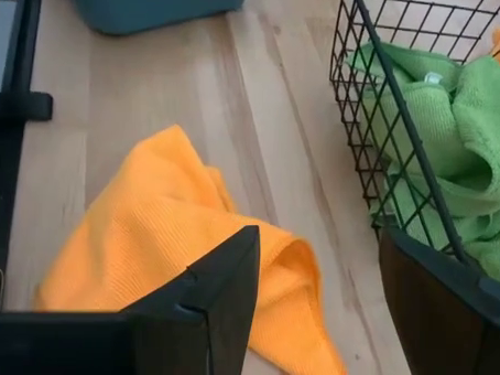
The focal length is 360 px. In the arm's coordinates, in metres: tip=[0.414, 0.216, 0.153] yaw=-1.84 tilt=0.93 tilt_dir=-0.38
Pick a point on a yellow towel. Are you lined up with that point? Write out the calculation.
Yellow towel: at (161, 216)
Going straight down, the gripper lands at: (277, 316)
Offset right in the image ≈ -0.069 m
Offset up in the image ≈ 0.044 m
Image right, in the arm's axes = (cos(yaw), sin(yaw)) = (cos(-1.84), sin(-1.84)) = (-0.266, -0.964)
Image up, in the arm's axes = (-sin(yaw), cos(yaw)) = (0.964, -0.266)
Move = offset right × image right + offset up × image up = -0.069 × (-0.266, -0.964) + 0.044 × (0.964, -0.266) = (0.061, 0.055) m
New position = tip + move = (0.414, 0.216) + (0.061, 0.055) = (0.475, 0.271) m
Length of the move = √(0.061² + 0.055²) = 0.082 m
Lined up (within 0.02 m)? 0.082 ≥ 0.02, so no
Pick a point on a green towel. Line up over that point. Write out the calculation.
Green towel: at (479, 122)
Going straight down, the gripper lands at: (277, 316)
Offset right in the image ≈ 0.131 m
Offset up in the image ≈ 0.121 m
Image right, in the arm's axes = (cos(yaw), sin(yaw)) = (cos(-1.84), sin(-1.84)) = (-0.266, -0.964)
Image up, in the arm's axes = (-sin(yaw), cos(yaw)) = (0.964, -0.266)
Move = offset right × image right + offset up × image up = 0.131 × (-0.266, -0.964) + 0.121 × (0.964, -0.266) = (0.082, -0.158) m
New position = tip + move = (0.414, 0.216) + (0.082, -0.158) = (0.496, 0.058) m
Length of the move = √(0.082² + (-0.158)²) = 0.178 m
Lined up before the move (within 0.02 m)? 0.178 ≥ 0.02, so no
